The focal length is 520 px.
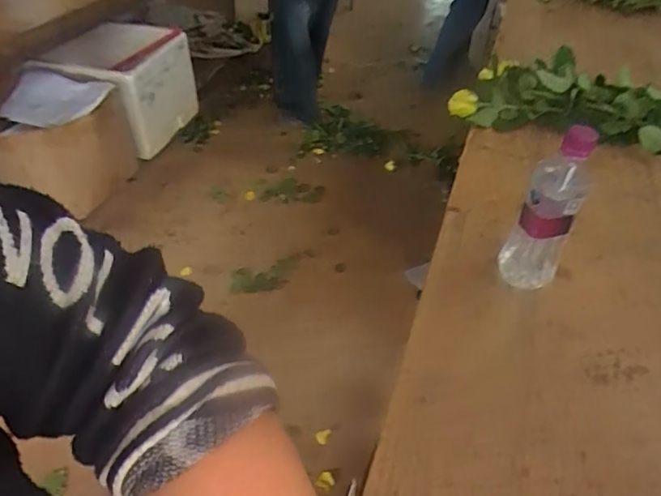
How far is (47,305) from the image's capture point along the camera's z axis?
0.673 ft

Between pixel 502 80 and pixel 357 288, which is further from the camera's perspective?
pixel 357 288

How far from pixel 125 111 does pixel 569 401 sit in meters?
2.03

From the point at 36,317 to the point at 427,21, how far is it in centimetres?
209.3

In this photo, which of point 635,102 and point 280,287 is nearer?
point 635,102

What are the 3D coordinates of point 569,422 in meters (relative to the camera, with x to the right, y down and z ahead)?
(0.230, 0.168, 0.502)

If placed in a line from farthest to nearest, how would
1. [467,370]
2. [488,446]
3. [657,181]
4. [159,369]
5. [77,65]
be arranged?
[77,65]
[657,181]
[467,370]
[488,446]
[159,369]

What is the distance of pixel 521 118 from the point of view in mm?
868

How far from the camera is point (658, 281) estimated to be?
0.64 meters

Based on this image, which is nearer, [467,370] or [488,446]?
[488,446]

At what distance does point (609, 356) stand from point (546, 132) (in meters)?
0.41

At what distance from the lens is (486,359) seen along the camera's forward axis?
55.4cm

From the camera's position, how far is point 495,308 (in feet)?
1.99

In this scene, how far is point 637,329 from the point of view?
0.59m

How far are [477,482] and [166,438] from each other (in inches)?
13.29

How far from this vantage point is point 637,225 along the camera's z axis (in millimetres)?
708

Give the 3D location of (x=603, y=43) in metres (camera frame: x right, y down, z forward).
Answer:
(0.569, -0.425, 1.085)

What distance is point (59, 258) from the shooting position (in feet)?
0.71

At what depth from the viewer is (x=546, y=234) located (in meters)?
0.57

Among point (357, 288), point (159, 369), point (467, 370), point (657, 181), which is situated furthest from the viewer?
point (357, 288)

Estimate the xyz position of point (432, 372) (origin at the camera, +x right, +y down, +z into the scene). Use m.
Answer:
(0.105, 0.129, 0.541)

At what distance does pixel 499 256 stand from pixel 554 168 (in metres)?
0.13

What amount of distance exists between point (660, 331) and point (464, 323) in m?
0.22
